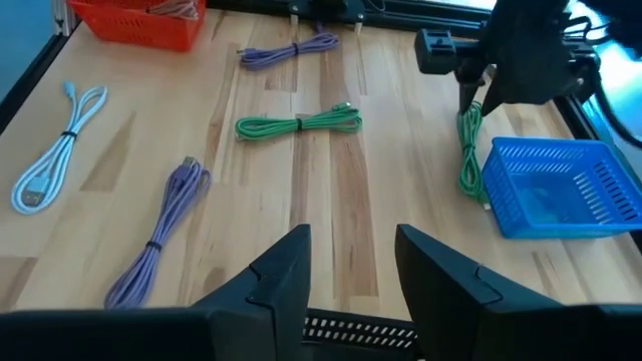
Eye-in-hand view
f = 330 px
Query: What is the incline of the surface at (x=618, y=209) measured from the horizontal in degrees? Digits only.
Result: 75
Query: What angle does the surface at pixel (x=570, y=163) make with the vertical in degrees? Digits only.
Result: 12
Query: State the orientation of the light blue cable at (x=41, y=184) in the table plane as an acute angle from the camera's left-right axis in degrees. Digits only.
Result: 88
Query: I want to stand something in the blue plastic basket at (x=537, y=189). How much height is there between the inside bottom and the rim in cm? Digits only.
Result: 5.6
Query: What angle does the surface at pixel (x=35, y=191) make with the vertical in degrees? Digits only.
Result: 80
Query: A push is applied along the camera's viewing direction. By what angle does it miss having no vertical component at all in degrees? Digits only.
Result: 56
